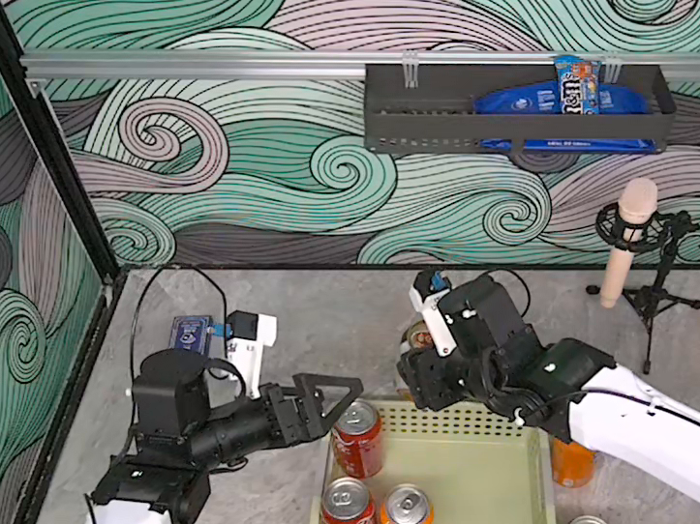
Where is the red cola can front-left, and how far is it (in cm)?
(349, 503), 83.0 cm
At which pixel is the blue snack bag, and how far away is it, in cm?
(619, 99), 93.9 cm
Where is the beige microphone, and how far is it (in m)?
(640, 197), 0.917 m
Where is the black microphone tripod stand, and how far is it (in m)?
(653, 243), 0.949 m
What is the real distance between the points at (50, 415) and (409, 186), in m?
0.67
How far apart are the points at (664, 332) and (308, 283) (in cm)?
60.2
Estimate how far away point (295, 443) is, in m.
0.70
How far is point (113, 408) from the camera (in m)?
1.05
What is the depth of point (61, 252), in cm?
113.3
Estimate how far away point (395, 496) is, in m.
0.83
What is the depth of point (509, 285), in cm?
121.9
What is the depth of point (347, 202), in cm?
117.4
